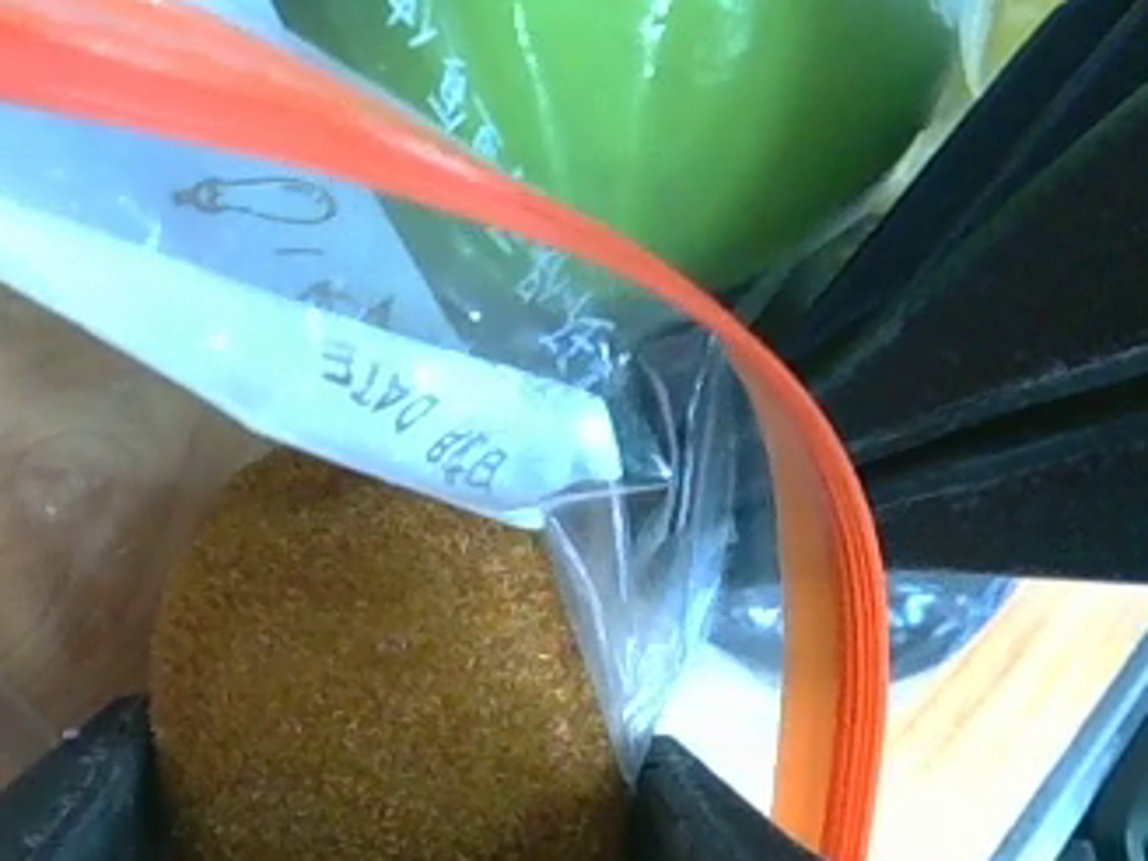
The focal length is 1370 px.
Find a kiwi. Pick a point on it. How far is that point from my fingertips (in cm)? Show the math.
Where the fingertips would meet: pixel (399, 757), depth ≈ 14.9 cm
Kiwi: pixel (390, 768), depth ≈ 12.2 cm
Ahead = object depth − fingertip depth = 12.2 − 14.9 = -2.7 cm
Right of the fingertips ≈ -0.1 cm
Down from the fingertips ≈ -0.2 cm
Distance = √(ahead² + right² + down²) = √((-2.7)² + (-0.1)² + (-0.2)²) = 2.7 cm
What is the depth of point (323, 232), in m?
0.106
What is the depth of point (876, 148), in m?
0.151
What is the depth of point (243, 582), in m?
0.128
